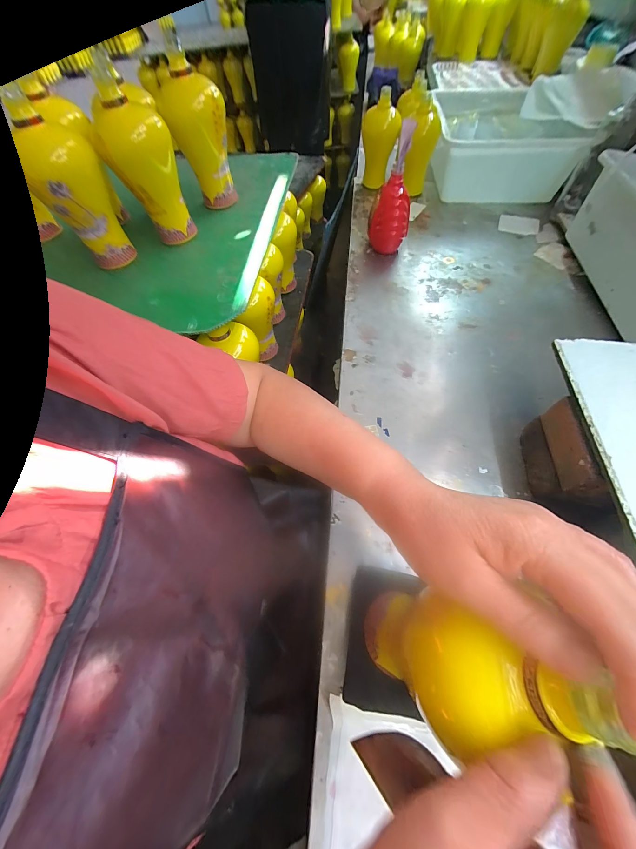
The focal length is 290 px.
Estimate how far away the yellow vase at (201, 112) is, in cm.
46.9
